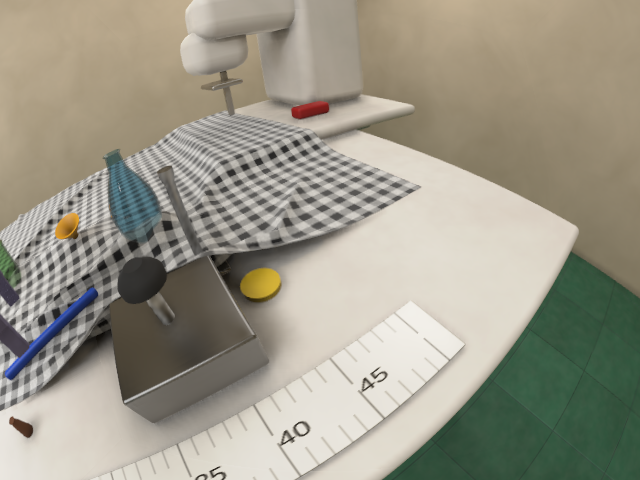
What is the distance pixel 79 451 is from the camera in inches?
6.96

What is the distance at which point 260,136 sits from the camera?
2.310ft

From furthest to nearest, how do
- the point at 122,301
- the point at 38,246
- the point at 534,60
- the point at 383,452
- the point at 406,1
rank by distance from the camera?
the point at 406,1 → the point at 534,60 → the point at 38,246 → the point at 122,301 → the point at 383,452

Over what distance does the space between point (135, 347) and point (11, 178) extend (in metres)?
2.340

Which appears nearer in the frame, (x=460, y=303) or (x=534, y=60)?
(x=460, y=303)

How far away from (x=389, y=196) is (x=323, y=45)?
0.592 m

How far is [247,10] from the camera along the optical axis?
1.968ft

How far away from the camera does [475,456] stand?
0.665 m

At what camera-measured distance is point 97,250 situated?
443 mm

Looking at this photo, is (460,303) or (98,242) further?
(98,242)

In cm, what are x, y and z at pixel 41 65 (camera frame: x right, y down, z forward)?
(-183.7, -115.1, 106.2)

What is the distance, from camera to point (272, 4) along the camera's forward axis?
24.56 inches

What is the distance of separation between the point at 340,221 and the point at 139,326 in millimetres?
307

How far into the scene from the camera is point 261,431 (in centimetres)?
21.1

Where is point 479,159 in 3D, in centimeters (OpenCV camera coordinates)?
(100.7, -50.8, 162.6)

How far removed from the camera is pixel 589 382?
72.2cm

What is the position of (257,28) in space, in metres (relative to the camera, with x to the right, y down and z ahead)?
(-0.174, -0.590, 0.663)

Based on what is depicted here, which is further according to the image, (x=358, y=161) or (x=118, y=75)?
(x=118, y=75)

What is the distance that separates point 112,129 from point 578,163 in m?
2.885

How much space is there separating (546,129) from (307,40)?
1304 mm

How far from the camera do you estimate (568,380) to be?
0.764 metres

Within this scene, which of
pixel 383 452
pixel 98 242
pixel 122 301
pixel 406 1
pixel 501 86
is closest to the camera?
pixel 383 452

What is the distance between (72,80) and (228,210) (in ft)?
6.451
